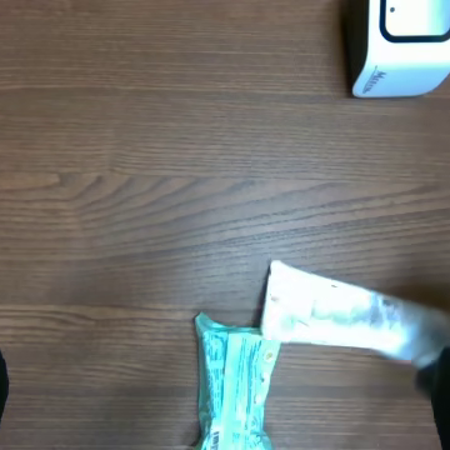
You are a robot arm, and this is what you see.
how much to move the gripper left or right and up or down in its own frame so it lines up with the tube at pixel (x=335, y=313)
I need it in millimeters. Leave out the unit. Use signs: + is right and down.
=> +113, +167
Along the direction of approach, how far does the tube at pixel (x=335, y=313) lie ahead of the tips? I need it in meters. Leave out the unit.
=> 0.234
